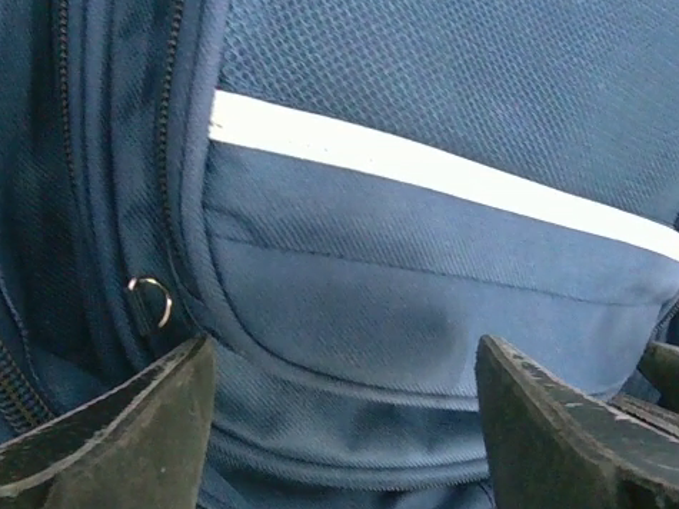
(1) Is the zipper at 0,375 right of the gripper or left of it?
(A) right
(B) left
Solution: (B) left
